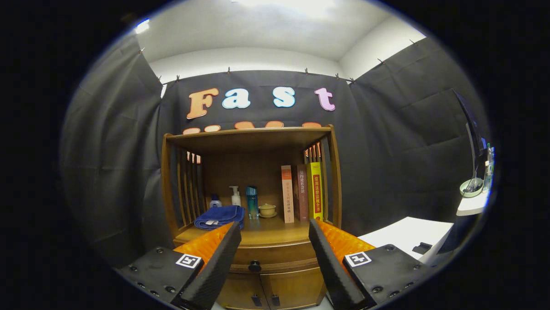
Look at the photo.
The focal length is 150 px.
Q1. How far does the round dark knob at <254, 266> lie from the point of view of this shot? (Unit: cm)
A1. 33 centimeters

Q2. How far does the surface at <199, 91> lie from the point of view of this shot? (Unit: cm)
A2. 127 centimeters

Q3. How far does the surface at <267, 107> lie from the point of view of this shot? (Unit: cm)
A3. 126 centimeters

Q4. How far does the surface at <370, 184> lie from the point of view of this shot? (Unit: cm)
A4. 114 centimeters

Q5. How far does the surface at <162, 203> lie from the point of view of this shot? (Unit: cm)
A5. 89 centimeters

